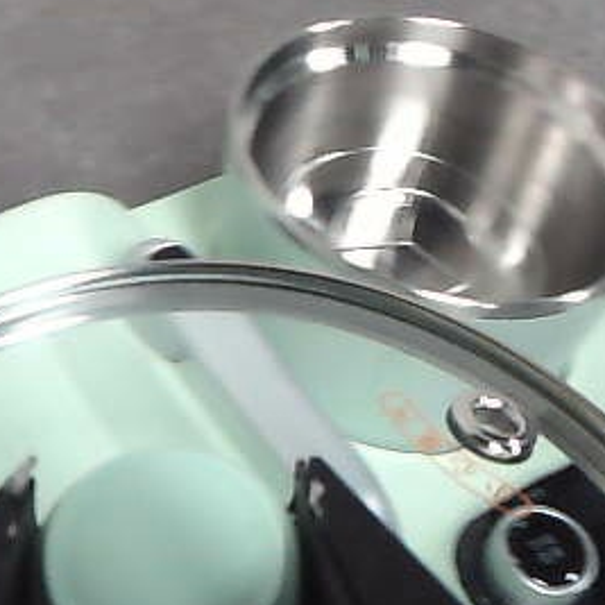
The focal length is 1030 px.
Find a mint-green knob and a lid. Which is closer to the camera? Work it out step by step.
Mint-green knob: pixel (166, 558), depth ~ 10.8 cm
Lid: pixel (157, 429), depth ~ 35.0 cm
Compare the depths: 10.8 < 35.0
Closer to the camera: mint-green knob
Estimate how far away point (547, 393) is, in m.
0.163
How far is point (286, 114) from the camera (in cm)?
40.9
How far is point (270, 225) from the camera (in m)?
0.356
